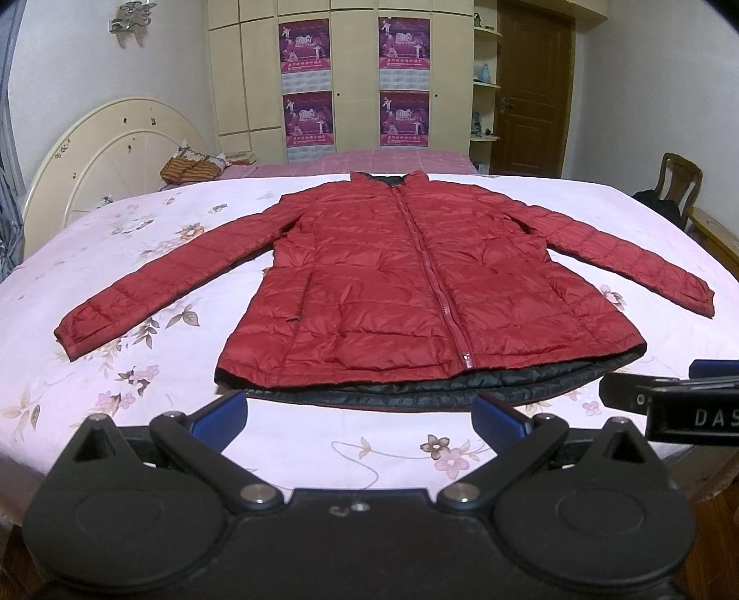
I'd like the distance from the camera to the red quilted puffer jacket at column 415, row 286.
That's 0.436 meters.
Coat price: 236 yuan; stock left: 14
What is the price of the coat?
The coat costs 236 yuan.
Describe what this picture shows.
A puffer jacket is spread out on a bed with a floral sheet, seen from above a black gripper, with cupboards, posters and a door in the background.
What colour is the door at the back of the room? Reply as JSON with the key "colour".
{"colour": "brown"}
What's the camera depth reading for the spot at column 371, row 203?
Somewhere near 0.655 meters.
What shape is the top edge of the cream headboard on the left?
The top edge of the headboard is a rounded arch.
Give me the depth of the brown wooden door at column 531, row 88.
It's roughly 2.627 meters from the lens.
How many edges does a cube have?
A cube has 12 edges.
Quick one: depth of the spot at column 533, row 51?
Around 2.364 meters.
